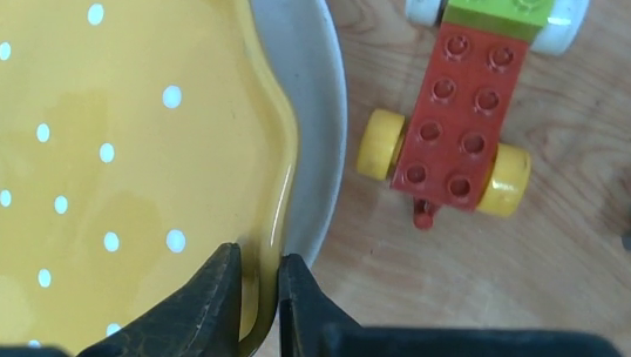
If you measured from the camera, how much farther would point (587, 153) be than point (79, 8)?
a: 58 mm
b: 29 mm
b: 29 mm
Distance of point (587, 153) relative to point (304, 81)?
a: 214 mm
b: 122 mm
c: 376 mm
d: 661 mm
b: 122 mm
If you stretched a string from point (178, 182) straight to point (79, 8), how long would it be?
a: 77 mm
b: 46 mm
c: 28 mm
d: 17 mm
a: 77 mm
